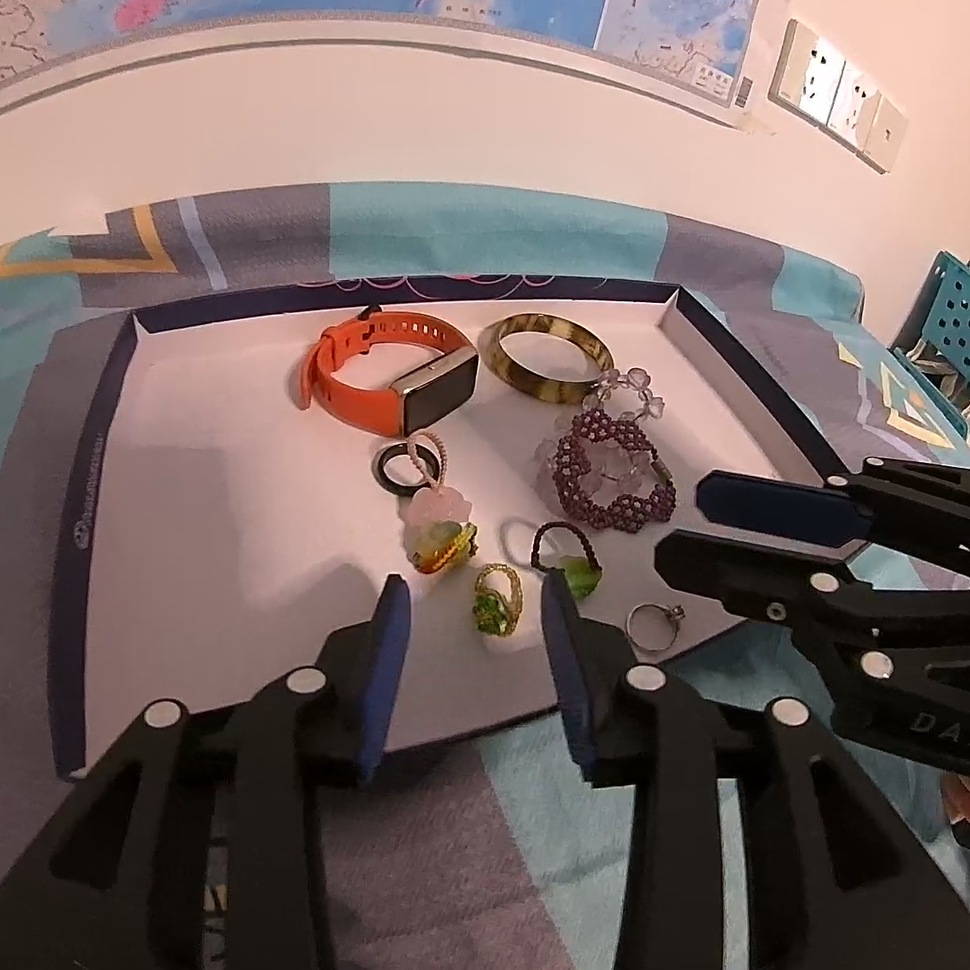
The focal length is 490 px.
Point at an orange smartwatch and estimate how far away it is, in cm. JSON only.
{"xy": [422, 395], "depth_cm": 17.5}
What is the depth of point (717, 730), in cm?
6.5
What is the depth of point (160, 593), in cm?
12.5
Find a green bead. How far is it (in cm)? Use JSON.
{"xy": [582, 575], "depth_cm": 15.0}
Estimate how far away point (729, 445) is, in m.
0.221
